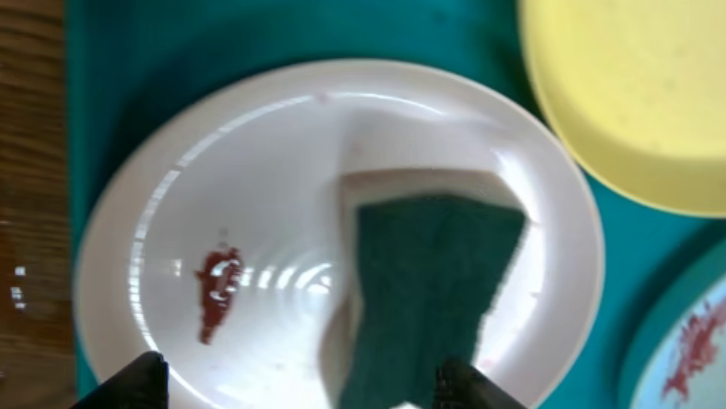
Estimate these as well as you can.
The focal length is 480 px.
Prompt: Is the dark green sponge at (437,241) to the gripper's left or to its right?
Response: Right.

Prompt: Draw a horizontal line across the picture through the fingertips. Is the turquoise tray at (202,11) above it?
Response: Yes.

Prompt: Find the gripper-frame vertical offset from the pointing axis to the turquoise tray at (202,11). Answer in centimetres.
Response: You'd move 6.1 cm up.

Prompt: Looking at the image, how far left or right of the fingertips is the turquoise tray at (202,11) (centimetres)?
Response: Estimate: 3.0 cm left.

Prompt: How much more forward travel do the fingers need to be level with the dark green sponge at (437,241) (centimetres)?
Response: That'd be 5.8 cm.

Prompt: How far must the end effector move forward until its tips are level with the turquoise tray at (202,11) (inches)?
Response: Still 3.4 in.

